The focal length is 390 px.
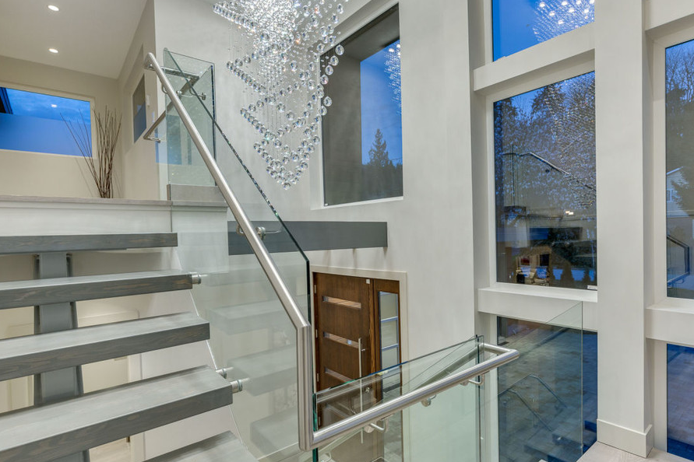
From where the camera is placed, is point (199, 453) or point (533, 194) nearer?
point (199, 453)

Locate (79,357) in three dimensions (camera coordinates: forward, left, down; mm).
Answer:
(1492, 1025, 485)

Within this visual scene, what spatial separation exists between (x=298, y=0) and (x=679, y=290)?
309 cm

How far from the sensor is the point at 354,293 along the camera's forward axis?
436 cm

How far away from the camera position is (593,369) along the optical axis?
2.44 metres

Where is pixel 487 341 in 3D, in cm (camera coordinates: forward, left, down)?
(314, -115, 91)

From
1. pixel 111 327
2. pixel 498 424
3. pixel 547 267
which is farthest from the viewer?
pixel 547 267

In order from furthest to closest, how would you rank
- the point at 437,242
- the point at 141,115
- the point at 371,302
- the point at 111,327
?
the point at 141,115
the point at 371,302
the point at 437,242
the point at 111,327

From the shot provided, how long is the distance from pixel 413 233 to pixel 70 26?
5.39 metres

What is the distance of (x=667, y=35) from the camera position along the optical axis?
2.24 m

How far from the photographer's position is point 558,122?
276 centimetres

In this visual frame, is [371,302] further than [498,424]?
Yes

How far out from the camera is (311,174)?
5020mm

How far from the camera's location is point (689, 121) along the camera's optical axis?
222 cm

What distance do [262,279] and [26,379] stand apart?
379 centimetres

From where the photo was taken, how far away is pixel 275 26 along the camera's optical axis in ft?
9.29

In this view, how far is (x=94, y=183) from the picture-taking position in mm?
6497

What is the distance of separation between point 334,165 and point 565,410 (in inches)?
135

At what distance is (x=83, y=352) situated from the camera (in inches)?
58.8

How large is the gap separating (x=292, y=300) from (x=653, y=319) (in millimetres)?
2175

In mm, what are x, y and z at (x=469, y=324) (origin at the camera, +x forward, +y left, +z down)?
(3082, -981, 752)

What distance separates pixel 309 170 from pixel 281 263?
12.0 ft

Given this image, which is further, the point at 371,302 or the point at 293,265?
the point at 371,302
